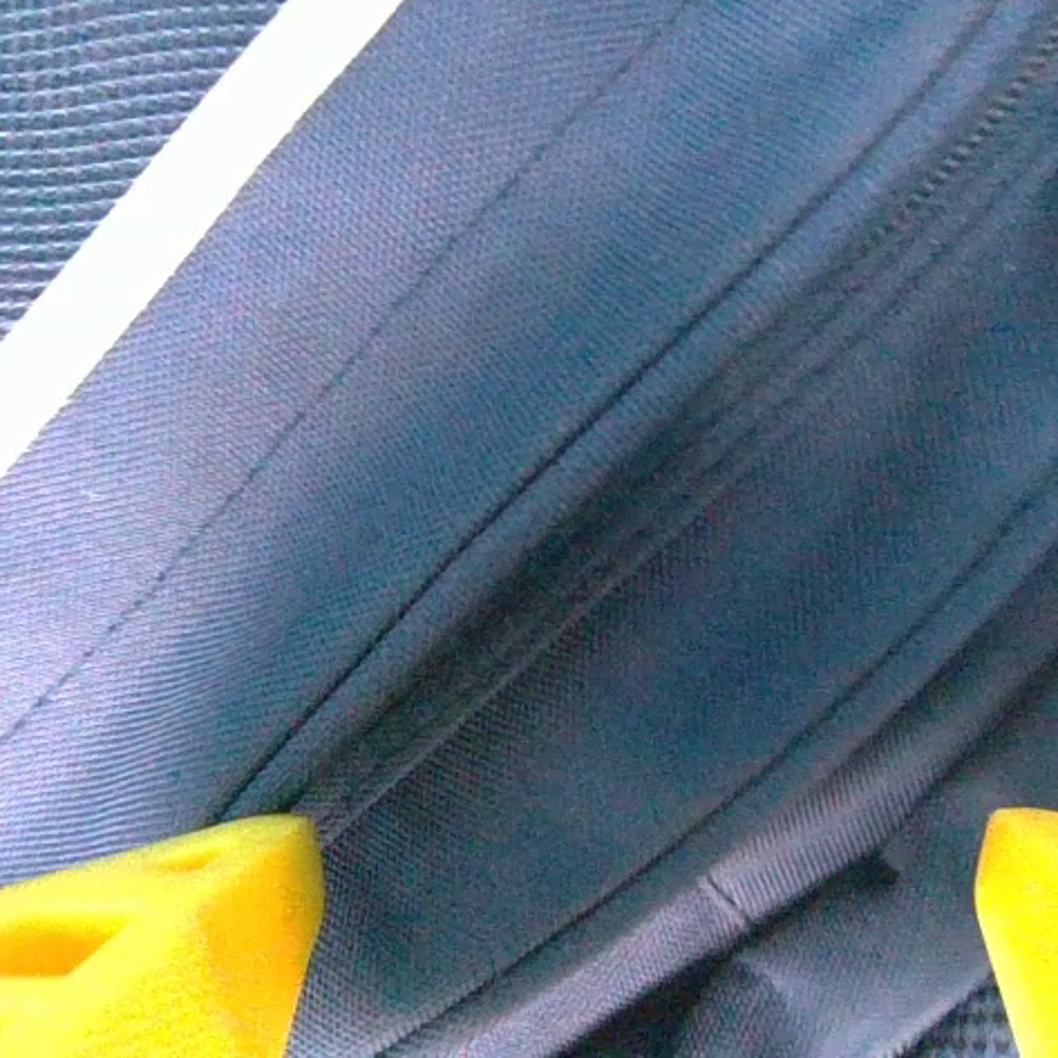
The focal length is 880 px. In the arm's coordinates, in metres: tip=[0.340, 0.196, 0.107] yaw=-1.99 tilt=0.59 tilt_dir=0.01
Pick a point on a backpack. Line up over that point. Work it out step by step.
Backpack: pixel (654, 499)
Where the gripper would land: (672, 825)
Gap right in the image ≈ 0.000 m
Gap up in the image ≈ 0.038 m
Image right, in the arm's axes = (cos(yaw), sin(yaw)) = (cos(-1.99), sin(-1.99)) = (-0.407, -0.913)
Image up, in the arm's axes = (-sin(yaw), cos(yaw)) = (0.913, -0.407)
Move = gap right * image right + gap up * image up = 0.000 * (-0.407, -0.913) + 0.038 * (0.913, -0.407) = (0.035, -0.015) m
Goal = tip + move = (0.340, 0.196) + (0.035, -0.015) = (0.375, 0.181) m
Distance to move = sqrt(0.035^2 + (-0.015)^2) = 0.038 m
Lined up before the move (within 0.02 m)? 0.038 >= 0.02, so no
